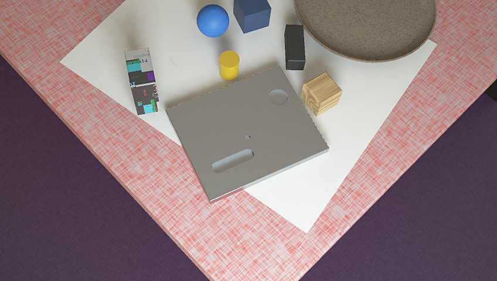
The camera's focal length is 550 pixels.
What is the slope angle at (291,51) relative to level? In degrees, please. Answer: 1 deg
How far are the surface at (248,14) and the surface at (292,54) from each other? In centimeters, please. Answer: 7.2 cm
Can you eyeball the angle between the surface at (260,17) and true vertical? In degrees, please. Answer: 0 deg
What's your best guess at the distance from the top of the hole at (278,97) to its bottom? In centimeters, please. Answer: 0.3 cm
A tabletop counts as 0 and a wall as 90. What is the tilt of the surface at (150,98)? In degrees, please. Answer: 90 deg
